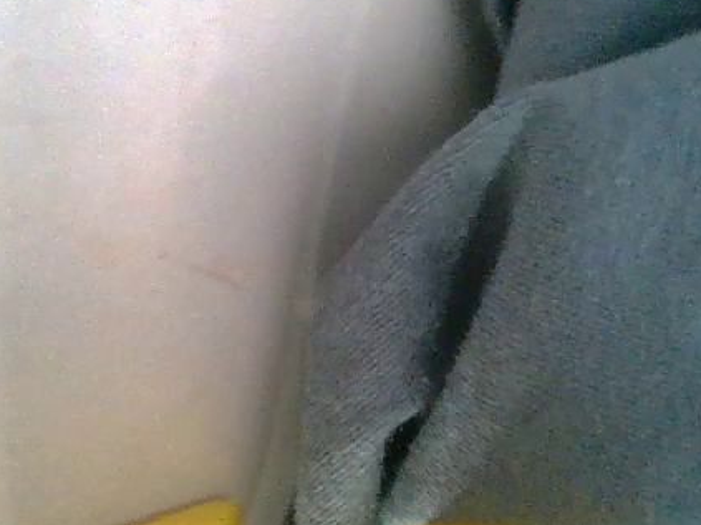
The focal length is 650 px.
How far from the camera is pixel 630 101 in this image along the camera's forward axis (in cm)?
7.2

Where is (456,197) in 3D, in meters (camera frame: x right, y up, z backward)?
(0.012, 0.007, -0.075)

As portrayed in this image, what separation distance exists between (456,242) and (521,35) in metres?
0.033

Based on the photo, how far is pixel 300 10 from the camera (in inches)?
3.15

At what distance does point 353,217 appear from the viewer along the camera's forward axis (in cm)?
9.3

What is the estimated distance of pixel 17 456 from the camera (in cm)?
6.5

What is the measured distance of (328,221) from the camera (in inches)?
3.52

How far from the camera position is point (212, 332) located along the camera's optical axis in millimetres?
79

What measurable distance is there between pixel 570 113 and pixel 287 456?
2.29 inches

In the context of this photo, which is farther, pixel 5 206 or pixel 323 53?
pixel 323 53

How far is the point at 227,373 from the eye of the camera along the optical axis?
0.082 meters

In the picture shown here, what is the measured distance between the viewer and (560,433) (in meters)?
0.070

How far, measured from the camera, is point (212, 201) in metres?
0.076

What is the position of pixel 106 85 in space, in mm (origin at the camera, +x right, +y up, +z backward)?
(-25, 18, -65)

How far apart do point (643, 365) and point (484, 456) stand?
2.0cm

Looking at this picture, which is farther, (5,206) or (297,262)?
(297,262)

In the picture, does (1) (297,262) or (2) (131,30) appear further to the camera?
(1) (297,262)

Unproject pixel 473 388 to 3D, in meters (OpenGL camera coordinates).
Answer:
(0.014, -0.014, -0.073)

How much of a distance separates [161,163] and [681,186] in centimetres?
5.5

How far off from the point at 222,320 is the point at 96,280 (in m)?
0.017
